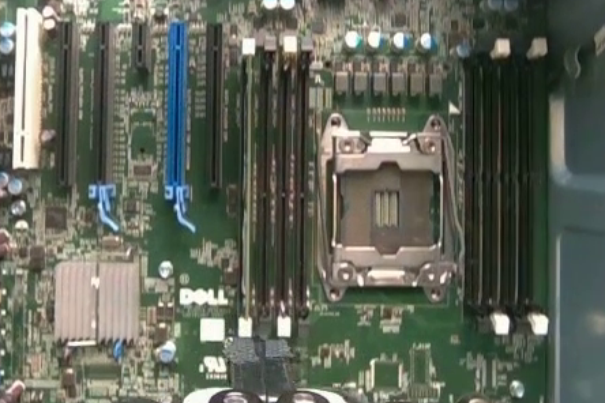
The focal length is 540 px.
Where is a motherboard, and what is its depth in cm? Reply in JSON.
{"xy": [270, 151], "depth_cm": 29.7}
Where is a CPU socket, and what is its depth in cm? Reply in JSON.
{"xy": [383, 195], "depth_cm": 29.6}
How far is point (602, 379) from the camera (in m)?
0.255
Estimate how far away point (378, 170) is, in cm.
29.5
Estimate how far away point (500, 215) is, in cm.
29.6
